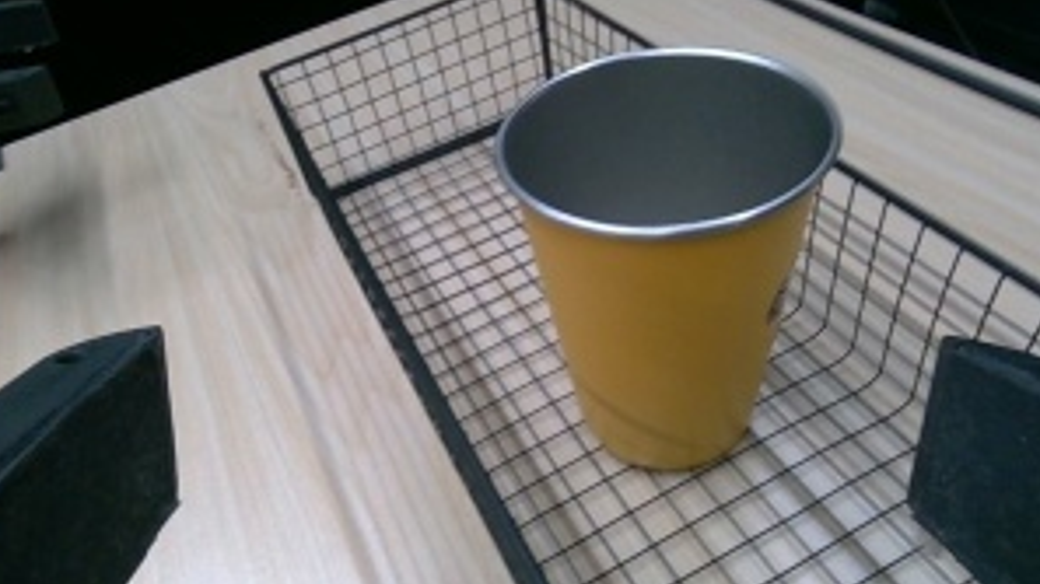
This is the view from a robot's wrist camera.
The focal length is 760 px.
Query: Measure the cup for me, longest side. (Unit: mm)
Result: Maybe 113 mm.
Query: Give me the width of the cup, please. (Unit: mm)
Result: The cup: about 71 mm.
